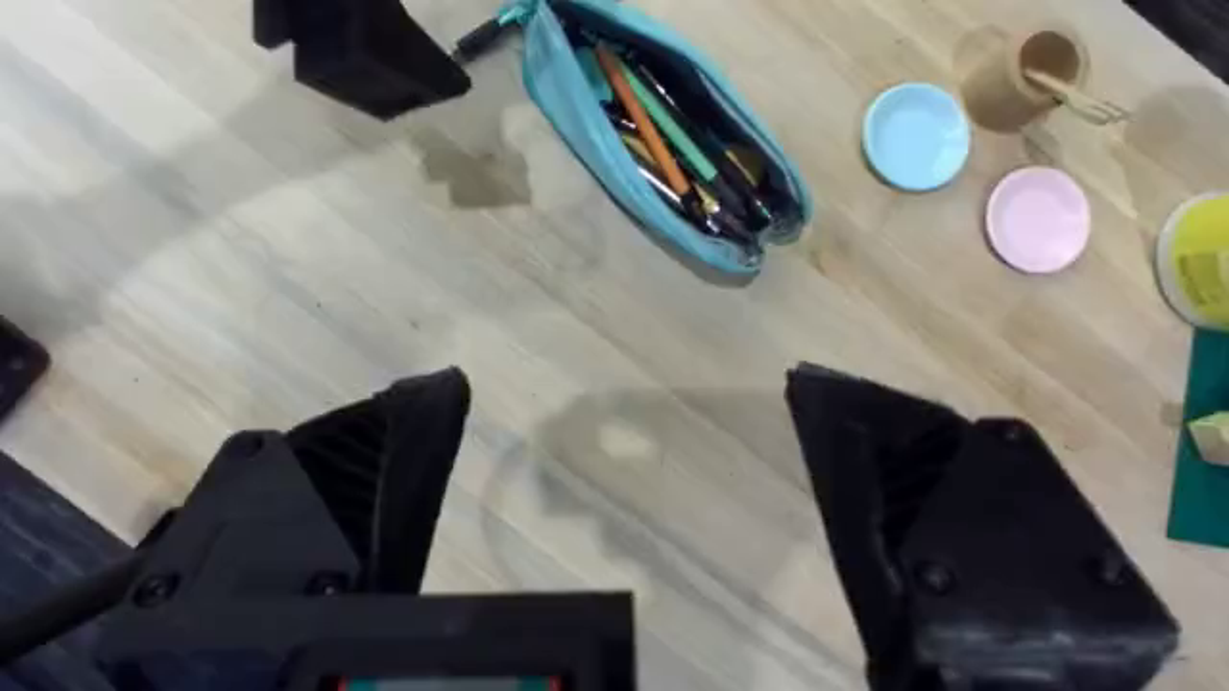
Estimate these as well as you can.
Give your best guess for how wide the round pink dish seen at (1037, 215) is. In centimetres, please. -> 8.0 cm.
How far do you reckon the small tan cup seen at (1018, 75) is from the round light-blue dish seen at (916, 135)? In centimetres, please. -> 7.3 cm.
